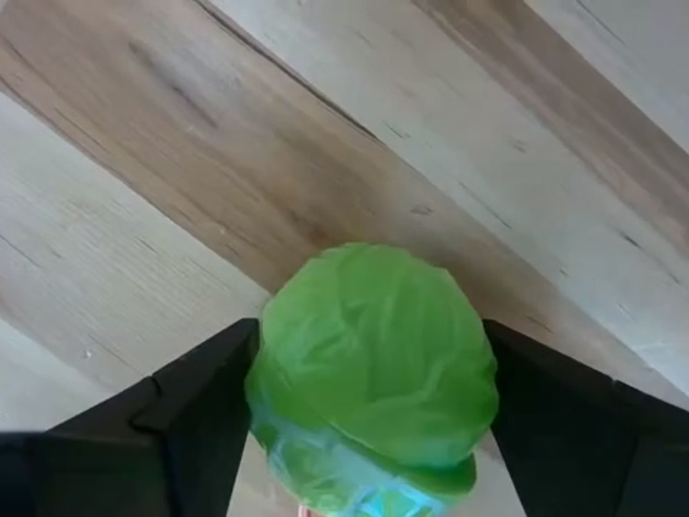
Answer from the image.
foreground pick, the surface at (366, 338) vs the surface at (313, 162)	The surface at (366, 338)
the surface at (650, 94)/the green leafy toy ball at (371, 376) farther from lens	The surface at (650, 94)
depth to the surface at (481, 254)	4.3 inches
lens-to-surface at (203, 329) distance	4.3 inches
